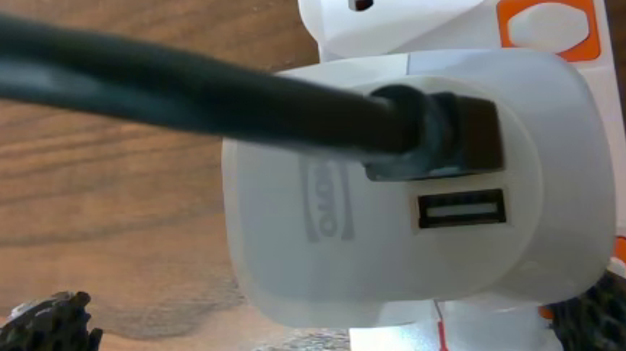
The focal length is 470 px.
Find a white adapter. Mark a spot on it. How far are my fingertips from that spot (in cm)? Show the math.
Where the fingertips would meet: at (301, 320), depth ≈ 9.5 cm
White adapter: at (356, 249), depth ≈ 7.9 cm
Ahead = object depth - fingertip depth = 7.9 - 9.5 = -1.6 cm
Right of the fingertips ≈ 0.9 cm
Down from the fingertips ≈ -1.8 cm
Total distance = √(ahead² + right² + down²) = √((-1.6)² + 0.9² + (-1.8)²) = 2.6 cm
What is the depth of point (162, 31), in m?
0.166
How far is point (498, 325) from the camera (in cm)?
10.2
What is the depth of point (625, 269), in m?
0.099
